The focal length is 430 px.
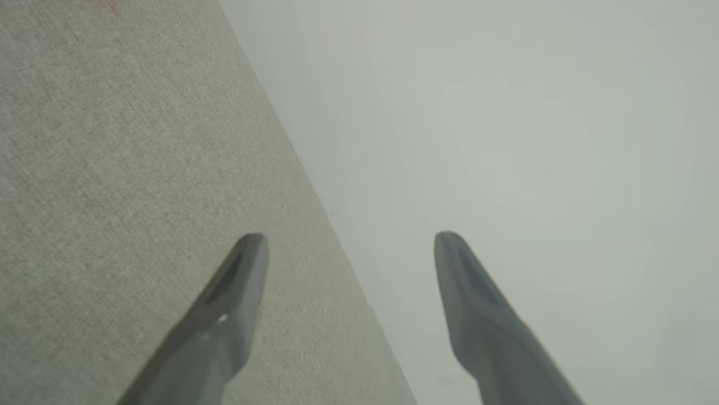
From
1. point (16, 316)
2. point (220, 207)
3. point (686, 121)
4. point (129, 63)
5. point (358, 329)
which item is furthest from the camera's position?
point (686, 121)

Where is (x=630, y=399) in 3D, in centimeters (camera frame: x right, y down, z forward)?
(59.8, 43.6, 89.7)

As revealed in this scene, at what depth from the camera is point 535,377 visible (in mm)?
68

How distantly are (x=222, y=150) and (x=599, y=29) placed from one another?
511 millimetres

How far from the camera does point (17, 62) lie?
0.171 meters

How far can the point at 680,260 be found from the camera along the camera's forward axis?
705mm

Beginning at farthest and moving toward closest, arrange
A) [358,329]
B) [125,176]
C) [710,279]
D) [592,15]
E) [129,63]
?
[710,279], [592,15], [358,329], [129,63], [125,176]

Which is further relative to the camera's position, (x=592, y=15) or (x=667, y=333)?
(x=667, y=333)

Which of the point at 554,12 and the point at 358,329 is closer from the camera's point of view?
the point at 358,329

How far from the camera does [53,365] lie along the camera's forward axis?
6.03 inches

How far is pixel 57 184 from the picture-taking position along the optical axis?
174mm

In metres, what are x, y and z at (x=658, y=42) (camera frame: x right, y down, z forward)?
(0.391, -0.210, 0.543)

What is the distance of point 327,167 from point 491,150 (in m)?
0.255

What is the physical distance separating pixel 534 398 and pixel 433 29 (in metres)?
0.564

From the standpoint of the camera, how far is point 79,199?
0.593 ft

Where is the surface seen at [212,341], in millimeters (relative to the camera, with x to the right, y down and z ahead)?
(-26, 25, 74)

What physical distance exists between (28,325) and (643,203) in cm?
76.6

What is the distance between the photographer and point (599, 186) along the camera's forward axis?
0.650 m

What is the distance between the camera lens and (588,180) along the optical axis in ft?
2.124

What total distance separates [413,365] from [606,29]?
2.339 feet

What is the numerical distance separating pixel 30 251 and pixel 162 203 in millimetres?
74

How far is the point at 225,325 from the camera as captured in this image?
77 mm
